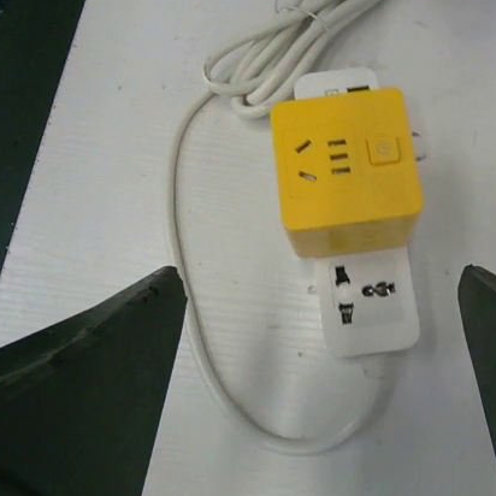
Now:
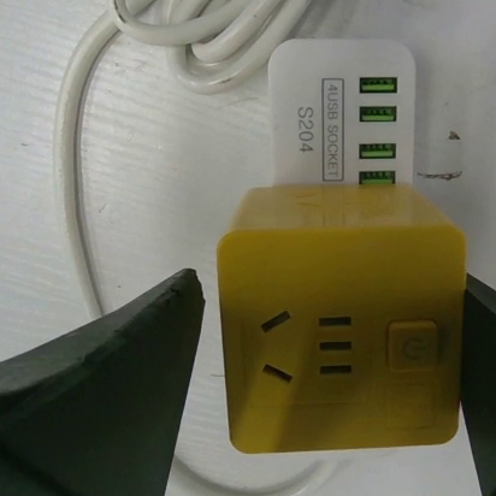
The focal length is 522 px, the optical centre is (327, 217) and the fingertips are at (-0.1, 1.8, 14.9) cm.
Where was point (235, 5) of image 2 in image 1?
[271, 68]
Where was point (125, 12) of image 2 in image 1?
[210, 77]
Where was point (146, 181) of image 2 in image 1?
[219, 189]
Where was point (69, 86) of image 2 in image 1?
[175, 132]
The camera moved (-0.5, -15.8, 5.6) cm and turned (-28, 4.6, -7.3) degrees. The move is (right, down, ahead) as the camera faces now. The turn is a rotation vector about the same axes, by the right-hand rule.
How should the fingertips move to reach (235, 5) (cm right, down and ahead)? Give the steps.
Match in image 1: (271, 68)
Lens distortion: small
With the camera's turn undone = (271, 68) rotated by (28, -4.6, 7.3) degrees = (247, -303)
Parallax in y = -303 − 5 = -308 px
Pixels from centre = -303 − 217 = -520 px
Depth = (focal length × move down − pixels from centre × move ahead) / parallax = (522 × (-15.8) − (-520) × 5.6) / (-308) = (-8247.6 − (-2912)) / (-308) = -5335.6 / (-308) = 17.3 cm
Right of the camera = (x − centre x) × depth / focal length = (235 − 327) × 17.3 / 522 = -3.0 cm
Down from the camera = (y − centre y) × depth / focal length = (5 − 217) × 17.3 / 522 = -7.0 cm
From the fingertips = (right, down, depth) − fingertips = (-3.0, -7.0, 17.3) − (-0.1, 1.8, 14.9) = (-2.9, -8.8, 2.4) cm
Between the fingers? no
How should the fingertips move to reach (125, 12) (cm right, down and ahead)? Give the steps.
Match in image 1: (210, 77)
Lens distortion: small
With the camera's turn undone = (210, 77) rotated by (28, -4.6, 7.3) degrees = (163, -304)
Parallax in y = -304 − 12 = -316 px
Pixels from centre = -304 − 217 = -521 px
Depth = (focal length × move down − pixels from centre × move ahead) / parallax = (522 × (-15.8) − (-521) × 5.6) / (-316) = (-8247.6 − (-2917.6)) / (-316) = -5330 / (-316) = 16.9 cm
Right of the camera = (x − centre x) × depth / focal length = (125 − 327) × 16.9 / 522 = -6.5 cm
Down from the camera = (y − centre y) × depth / focal length = (12 − 217) × 16.9 / 522 = -6.6 cm
From the fingertips = (right, down, depth) − fingertips = (-6.5, -6.6, 16.9) − (-0.1, 1.8, 14.9) = (-6.4, -8.4, 2.0) cm
Between the fingers? no
